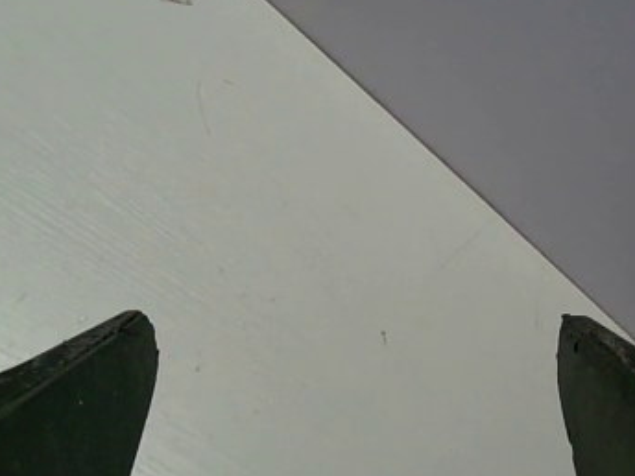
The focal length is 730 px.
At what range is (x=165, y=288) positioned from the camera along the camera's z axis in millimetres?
407

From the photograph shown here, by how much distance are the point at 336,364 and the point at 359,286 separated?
2.29 inches

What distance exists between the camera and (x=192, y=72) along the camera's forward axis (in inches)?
18.26

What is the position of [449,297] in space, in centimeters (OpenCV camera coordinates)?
(10.0, 4.5, 54.0)

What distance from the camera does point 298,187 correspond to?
48.5cm

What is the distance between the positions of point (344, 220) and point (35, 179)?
20.1cm

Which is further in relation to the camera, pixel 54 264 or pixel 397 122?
pixel 397 122

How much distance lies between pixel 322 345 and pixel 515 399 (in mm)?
185

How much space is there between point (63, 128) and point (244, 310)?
142 mm

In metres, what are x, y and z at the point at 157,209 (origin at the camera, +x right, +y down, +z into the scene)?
(-0.089, -0.016, 0.420)

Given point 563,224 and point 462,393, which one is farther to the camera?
point 563,224

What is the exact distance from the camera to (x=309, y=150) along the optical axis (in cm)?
50.3

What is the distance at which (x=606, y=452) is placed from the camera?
0.367 feet

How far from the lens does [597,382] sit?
0.383 feet

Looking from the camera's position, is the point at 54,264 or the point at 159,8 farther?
the point at 159,8

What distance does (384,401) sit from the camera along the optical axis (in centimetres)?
47.3

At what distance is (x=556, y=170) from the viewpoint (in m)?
0.55

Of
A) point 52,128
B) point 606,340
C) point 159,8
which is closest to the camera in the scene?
point 606,340

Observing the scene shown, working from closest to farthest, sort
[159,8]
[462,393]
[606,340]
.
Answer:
1. [606,340]
2. [159,8]
3. [462,393]

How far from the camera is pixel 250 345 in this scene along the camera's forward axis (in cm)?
42.7

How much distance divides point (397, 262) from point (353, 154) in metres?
0.09

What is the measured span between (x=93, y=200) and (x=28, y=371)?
0.985ft

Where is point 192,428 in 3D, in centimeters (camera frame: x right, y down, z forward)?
(-6.5, 10.2, 39.1)
